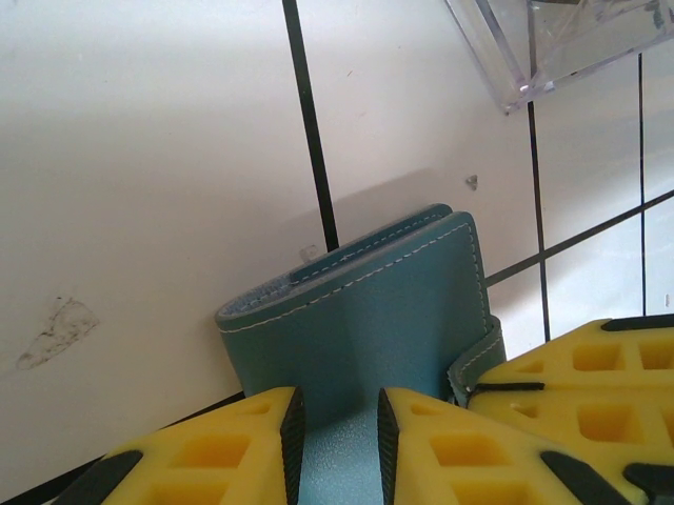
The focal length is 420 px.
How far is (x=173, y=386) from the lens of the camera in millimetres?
93

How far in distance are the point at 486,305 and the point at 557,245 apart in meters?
0.08

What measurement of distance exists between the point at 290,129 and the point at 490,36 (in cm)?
8.8

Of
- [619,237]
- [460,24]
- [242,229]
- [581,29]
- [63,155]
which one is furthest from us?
[619,237]

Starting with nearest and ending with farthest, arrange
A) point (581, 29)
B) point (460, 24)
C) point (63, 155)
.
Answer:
point (63, 155)
point (460, 24)
point (581, 29)

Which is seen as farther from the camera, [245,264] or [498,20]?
[498,20]

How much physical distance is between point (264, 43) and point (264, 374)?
7.7 centimetres

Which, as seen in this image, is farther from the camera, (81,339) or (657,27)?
(657,27)

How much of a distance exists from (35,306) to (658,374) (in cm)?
12.5

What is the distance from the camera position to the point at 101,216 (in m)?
0.08

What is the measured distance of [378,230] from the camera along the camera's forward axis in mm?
120

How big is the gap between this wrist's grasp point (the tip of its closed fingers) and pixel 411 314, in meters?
0.03

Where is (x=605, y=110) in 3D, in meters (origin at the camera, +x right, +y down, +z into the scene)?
(0.126, -0.067, 0.193)

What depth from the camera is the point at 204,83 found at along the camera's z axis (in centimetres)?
9.1

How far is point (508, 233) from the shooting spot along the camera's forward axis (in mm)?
158

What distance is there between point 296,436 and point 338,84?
3.42 inches

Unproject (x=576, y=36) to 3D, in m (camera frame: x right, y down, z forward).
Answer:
(0.102, -0.092, 0.173)

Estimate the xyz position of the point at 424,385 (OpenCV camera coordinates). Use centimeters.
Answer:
(2.3, 3.4, 10.8)

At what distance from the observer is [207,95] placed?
0.09 m

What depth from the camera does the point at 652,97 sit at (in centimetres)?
22.0

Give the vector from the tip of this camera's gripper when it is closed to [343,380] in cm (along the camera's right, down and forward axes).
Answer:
(0.1, -0.5, 0.4)

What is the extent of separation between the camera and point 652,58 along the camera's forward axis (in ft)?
0.71

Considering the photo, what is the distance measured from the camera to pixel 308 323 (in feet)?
0.30

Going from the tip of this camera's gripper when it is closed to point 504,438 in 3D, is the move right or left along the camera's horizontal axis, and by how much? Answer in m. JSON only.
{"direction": "right", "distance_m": 0.026}

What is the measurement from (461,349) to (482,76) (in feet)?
0.31

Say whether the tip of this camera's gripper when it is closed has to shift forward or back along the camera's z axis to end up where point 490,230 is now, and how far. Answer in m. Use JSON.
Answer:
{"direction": "forward", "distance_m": 0.058}
